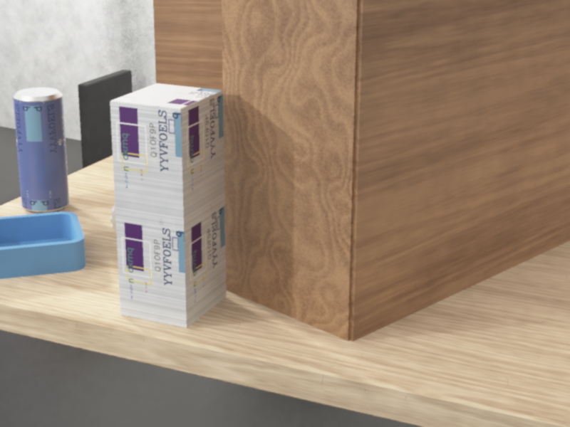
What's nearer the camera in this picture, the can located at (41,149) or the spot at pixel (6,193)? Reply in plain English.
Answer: Comparing the can located at (41,149) and the spot at pixel (6,193), the smaller distance from the camera belongs to the can located at (41,149).
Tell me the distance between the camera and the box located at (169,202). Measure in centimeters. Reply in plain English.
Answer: The box located at (169,202) lies at roughly 89.7 centimetres from the camera.
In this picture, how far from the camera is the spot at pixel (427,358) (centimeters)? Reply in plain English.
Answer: The z-distance from the camera to the spot at pixel (427,358) is 88.0 centimetres.
